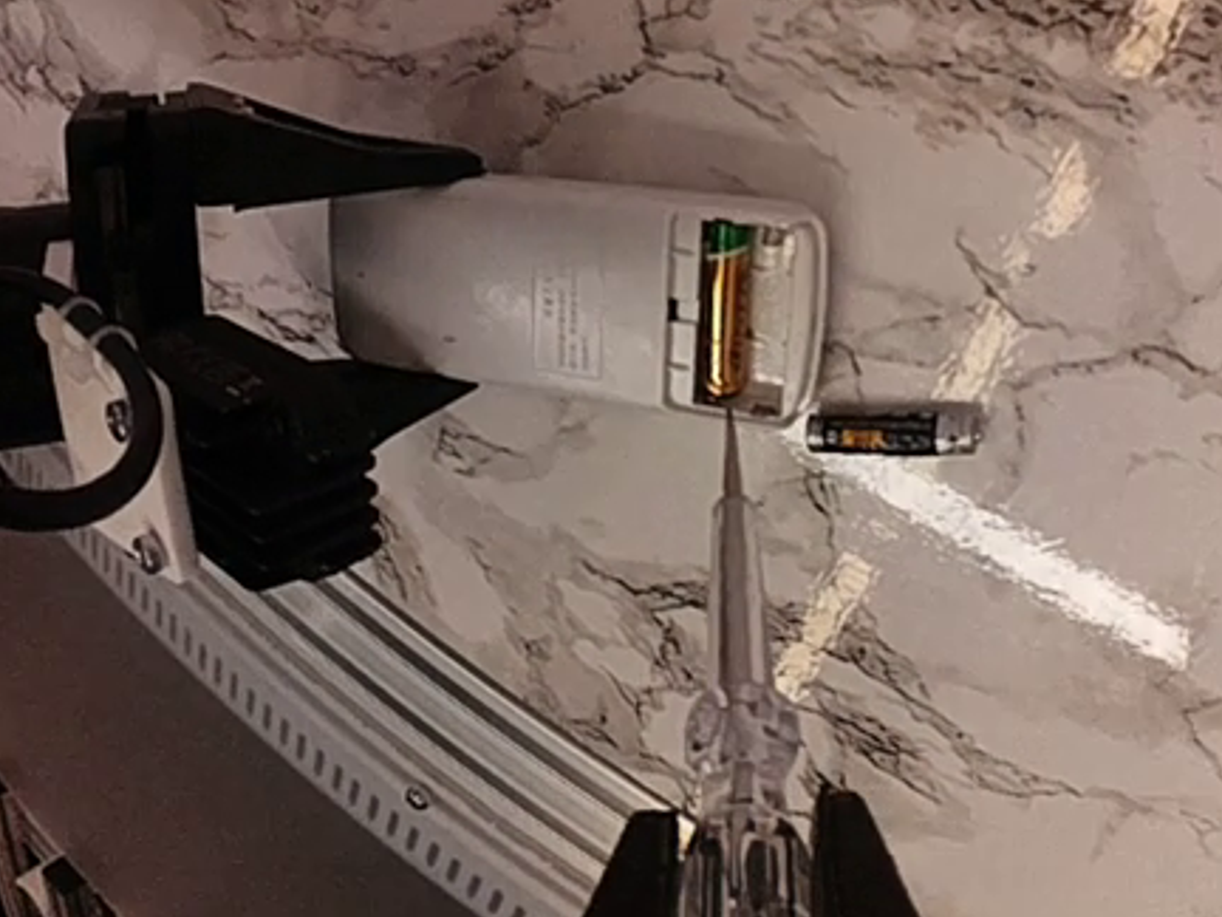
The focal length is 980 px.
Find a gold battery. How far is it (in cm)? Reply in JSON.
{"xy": [725, 241], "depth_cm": 22.2}
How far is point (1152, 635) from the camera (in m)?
0.223
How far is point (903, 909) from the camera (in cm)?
7.1
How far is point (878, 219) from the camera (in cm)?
22.9
